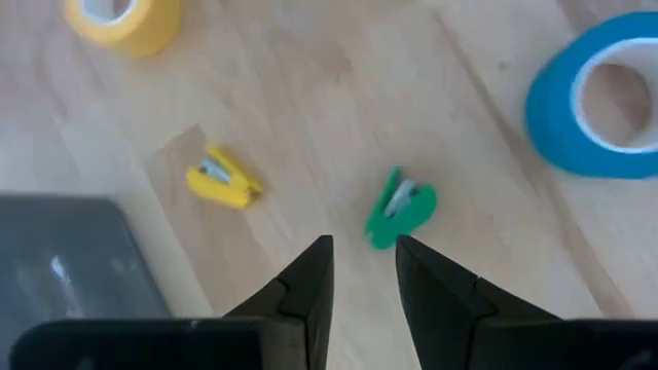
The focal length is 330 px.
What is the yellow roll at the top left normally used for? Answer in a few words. Sticking or masking things
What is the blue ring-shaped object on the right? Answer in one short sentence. It is a roll of blue tape.
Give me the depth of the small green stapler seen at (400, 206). Approximately 6.0 inches.
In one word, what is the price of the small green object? Unknown
